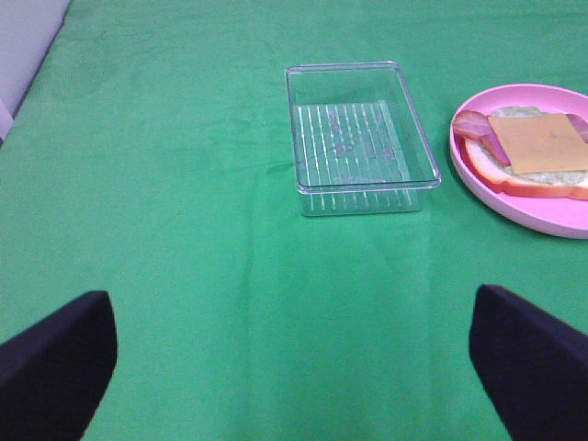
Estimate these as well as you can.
Projected onto the approach axis, the distance from the fingertips to the bread slice comes to thirty-three centimetres.
Along where the gripper points, the separation between its tips and the plate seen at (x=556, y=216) is thirty centimetres.
In the photo, the bread slice is found to the right of the gripper.
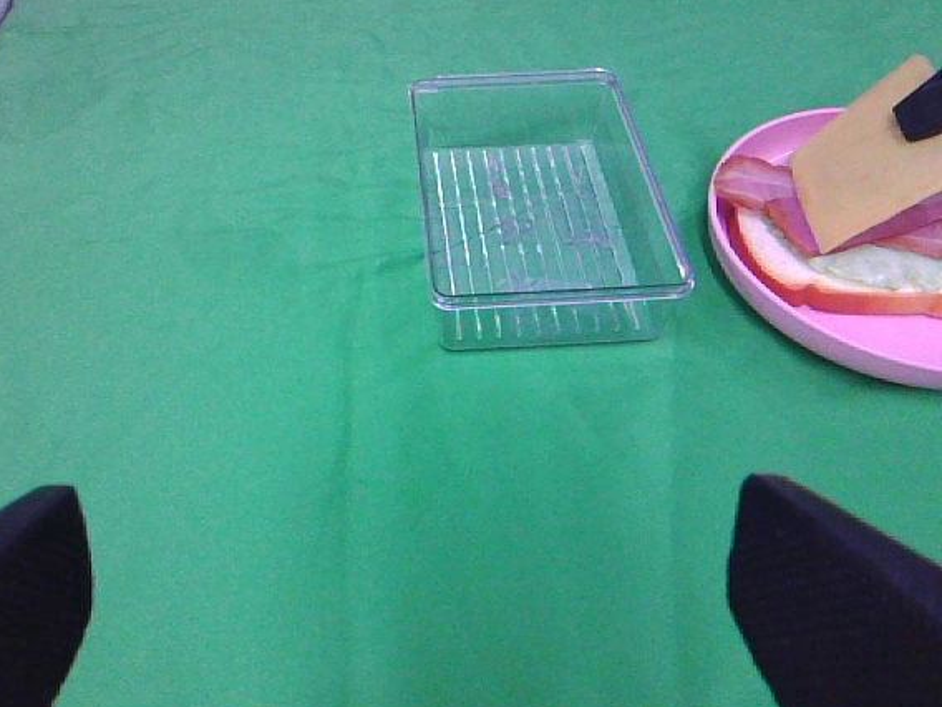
Projected onto the approach axis, the distance from the fingertips to the plate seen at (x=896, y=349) comes to thirty centimetres.
Along where the gripper points, the separation between its tips and the bread slice is thirty-four centimetres.
In the photo, the bread slice is found to the right of the gripper.
